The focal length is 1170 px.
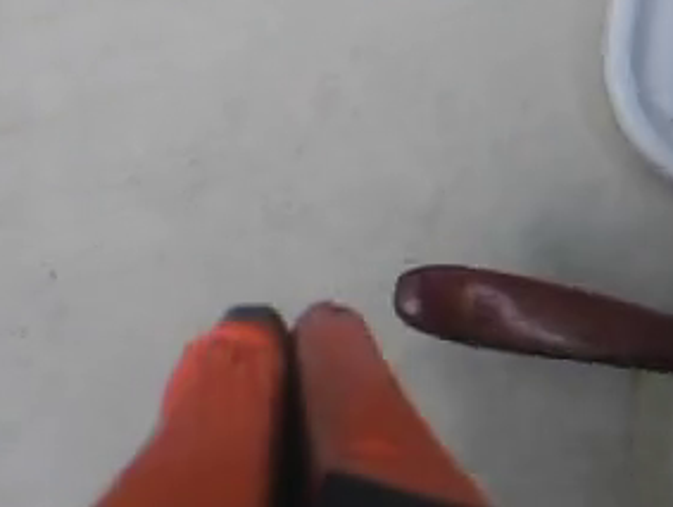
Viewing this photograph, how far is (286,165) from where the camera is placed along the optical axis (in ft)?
0.928

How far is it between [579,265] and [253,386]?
0.219 m

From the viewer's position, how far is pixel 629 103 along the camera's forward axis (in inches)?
12.23

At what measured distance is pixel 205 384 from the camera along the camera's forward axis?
0.326 feet

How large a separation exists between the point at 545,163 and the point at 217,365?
0.714 feet

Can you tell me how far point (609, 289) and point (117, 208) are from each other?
0.128m

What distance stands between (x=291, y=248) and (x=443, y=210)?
0.042 metres

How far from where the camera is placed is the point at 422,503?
0.084 metres

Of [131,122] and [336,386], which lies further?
[131,122]

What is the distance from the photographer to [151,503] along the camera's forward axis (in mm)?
83

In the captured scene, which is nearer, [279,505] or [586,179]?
[279,505]

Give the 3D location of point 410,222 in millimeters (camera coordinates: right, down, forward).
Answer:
(18, -8, 292)

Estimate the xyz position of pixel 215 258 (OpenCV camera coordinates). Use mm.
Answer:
(-28, 1, 274)

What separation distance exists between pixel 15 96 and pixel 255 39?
2.37 inches

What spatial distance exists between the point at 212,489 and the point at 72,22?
0.204 m

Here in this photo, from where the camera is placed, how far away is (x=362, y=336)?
0.357 feet

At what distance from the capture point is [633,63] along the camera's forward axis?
31.9cm

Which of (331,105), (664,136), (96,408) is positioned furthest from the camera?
(664,136)

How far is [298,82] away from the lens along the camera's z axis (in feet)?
0.940

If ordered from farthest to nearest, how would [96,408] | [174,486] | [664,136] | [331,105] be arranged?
[664,136], [331,105], [96,408], [174,486]

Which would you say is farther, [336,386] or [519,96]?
[519,96]

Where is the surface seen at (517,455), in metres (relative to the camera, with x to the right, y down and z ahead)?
(0.043, 0.047, 0.294)

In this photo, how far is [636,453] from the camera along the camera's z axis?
0.303 m
